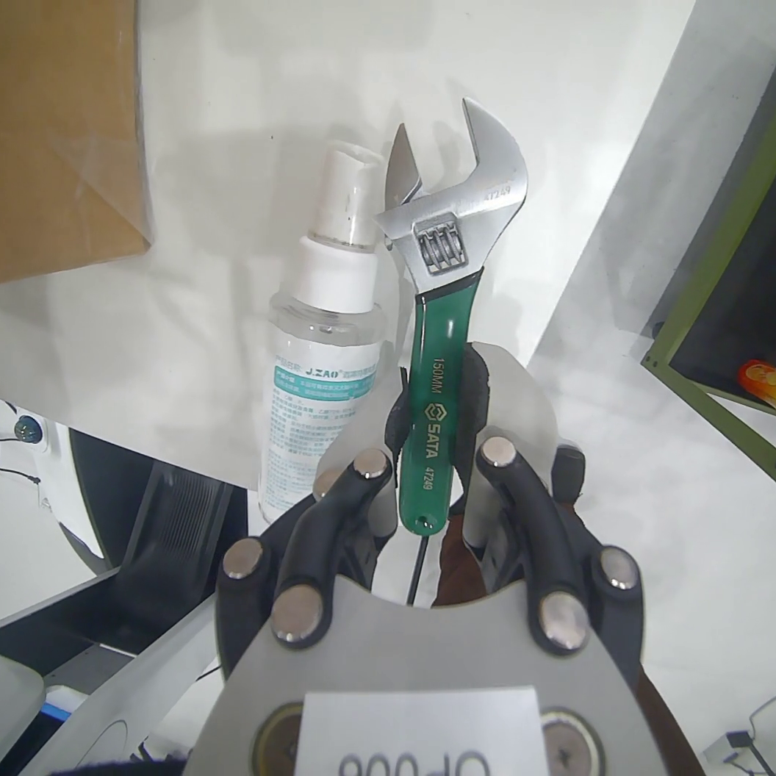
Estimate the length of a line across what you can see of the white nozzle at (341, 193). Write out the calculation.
True size ~ 1.7 cm
Opposite edges: (319, 189), (377, 201)
Size in pixels = sqrt((377 - 319)**2 + (201 - 189)**2) = 59 px
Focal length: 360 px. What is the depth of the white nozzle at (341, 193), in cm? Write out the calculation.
Depth = focal length * true size / size in pixels = 360 * 1.7 / 59 = 10.4 cm
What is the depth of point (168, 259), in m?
0.139
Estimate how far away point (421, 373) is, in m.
0.119
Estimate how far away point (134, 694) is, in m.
0.380
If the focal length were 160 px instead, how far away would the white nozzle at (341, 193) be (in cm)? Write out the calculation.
Depth = focal length * true size / size in pixels = 160 * 1.7 / 59 = 4.6 cm
